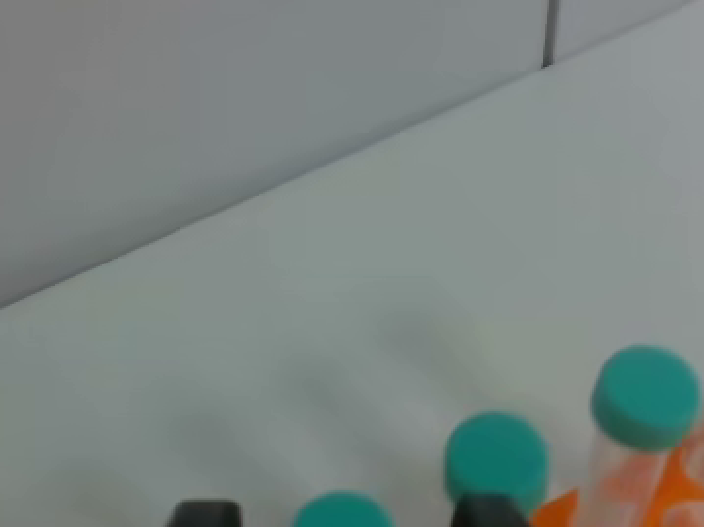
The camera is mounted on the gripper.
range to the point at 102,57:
0.382 m.
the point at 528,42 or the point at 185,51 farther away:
The point at 528,42.
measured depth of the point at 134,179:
0.424 m.
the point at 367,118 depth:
0.470 m.
